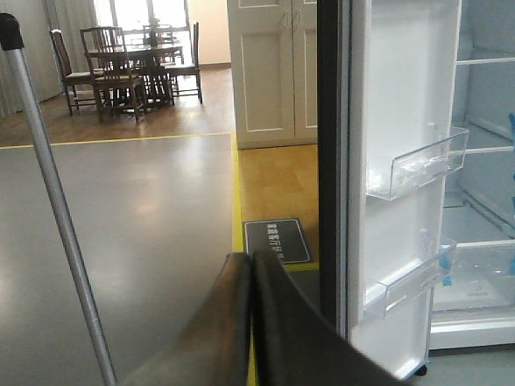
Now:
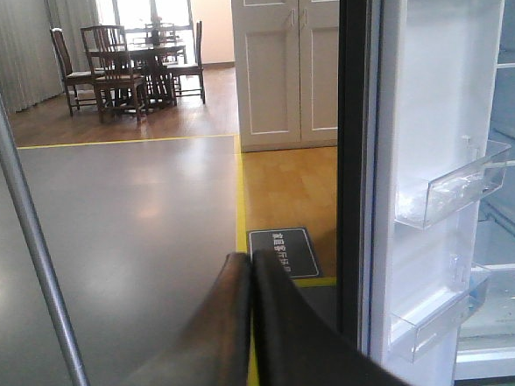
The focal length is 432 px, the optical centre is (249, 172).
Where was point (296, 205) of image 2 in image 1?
[289, 198]
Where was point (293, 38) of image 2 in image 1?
[287, 39]
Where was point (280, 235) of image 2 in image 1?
[274, 225]
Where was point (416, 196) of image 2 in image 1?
[384, 172]
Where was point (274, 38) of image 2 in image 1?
[268, 39]
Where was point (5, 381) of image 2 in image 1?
[18, 356]
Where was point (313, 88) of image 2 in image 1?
[307, 87]
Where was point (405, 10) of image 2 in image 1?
[369, 13]
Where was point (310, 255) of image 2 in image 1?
[302, 243]
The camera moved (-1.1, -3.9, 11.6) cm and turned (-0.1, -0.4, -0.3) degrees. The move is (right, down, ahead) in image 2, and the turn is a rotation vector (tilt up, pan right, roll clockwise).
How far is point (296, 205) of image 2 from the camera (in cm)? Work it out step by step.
Same point in image 1: (289, 198)
Lens distortion: small
With the camera's turn undone = (289, 198) rotated by (0.1, 0.4, 0.3) degrees = (292, 197)
Disparity in y = 197 − 205 = -8 px, too small to triangulate
Depth ≈ 246.3 cm
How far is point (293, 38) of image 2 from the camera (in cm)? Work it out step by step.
Same point in image 1: (287, 39)
Lens distortion: small
With the camera's turn undone = (287, 39) rotated by (0.1, 0.4, 0.3) degrees = (291, 38)
Disparity in x = 291 − 293 = -2 px, too small to triangulate
Depth ≈ 335.9 cm
